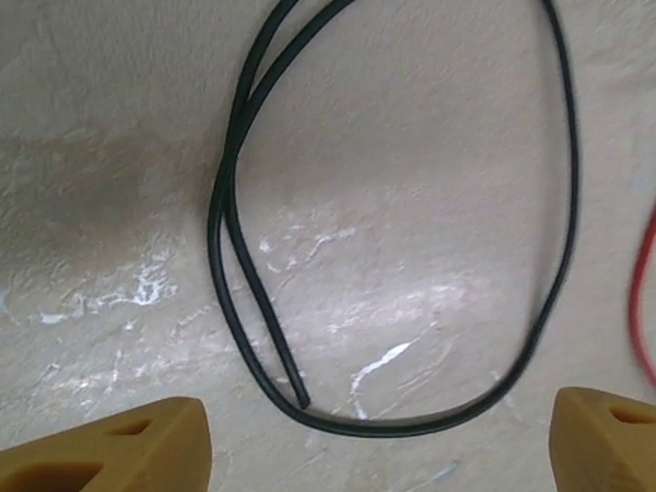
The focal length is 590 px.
- Check whether the distance from the camera to point [26, 289] is below 0.11 metres. (Y/N)
= N
- How far does point [205, 252] lie from the point of view of this shot? (in metres) Number only.
= 0.147
- Which object, point [310, 346] or point [18, 130], has more distance to the camera?
= point [310, 346]
- What depth does the camera see point [285, 345] at? (in metres) Number only.
= 0.153
- How far does point [358, 166] lie from the point of view of this shot? (in metres) Number only.
= 0.152
- Point [310, 346] is how far from point [205, 252]? (in metres) Number only.
= 0.039
